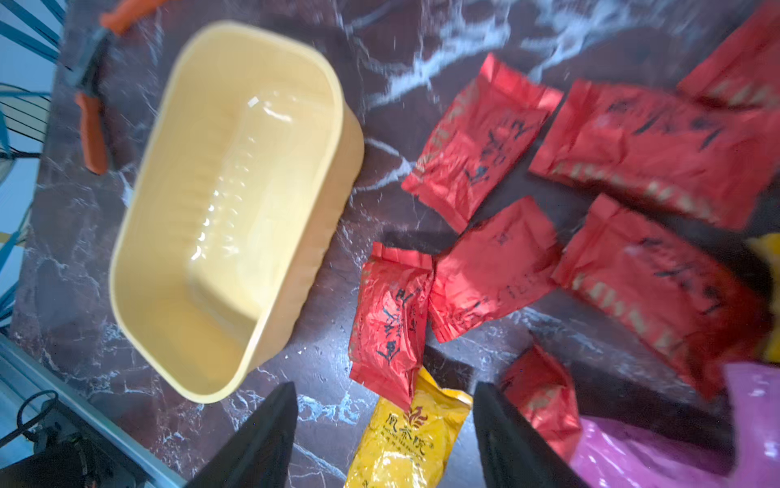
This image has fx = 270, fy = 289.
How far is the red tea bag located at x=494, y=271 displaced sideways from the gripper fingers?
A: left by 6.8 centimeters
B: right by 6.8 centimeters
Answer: B
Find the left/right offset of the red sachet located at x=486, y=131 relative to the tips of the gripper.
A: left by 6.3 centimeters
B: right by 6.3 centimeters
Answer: B
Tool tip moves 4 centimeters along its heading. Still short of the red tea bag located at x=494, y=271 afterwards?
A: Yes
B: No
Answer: A
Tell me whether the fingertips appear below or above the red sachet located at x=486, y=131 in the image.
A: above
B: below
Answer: B
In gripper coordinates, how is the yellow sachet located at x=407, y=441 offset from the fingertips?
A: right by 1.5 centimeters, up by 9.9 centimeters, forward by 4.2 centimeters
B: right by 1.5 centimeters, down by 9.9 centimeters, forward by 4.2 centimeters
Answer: B
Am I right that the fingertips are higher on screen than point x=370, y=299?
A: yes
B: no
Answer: B
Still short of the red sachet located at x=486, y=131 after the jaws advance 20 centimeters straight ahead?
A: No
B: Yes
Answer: A
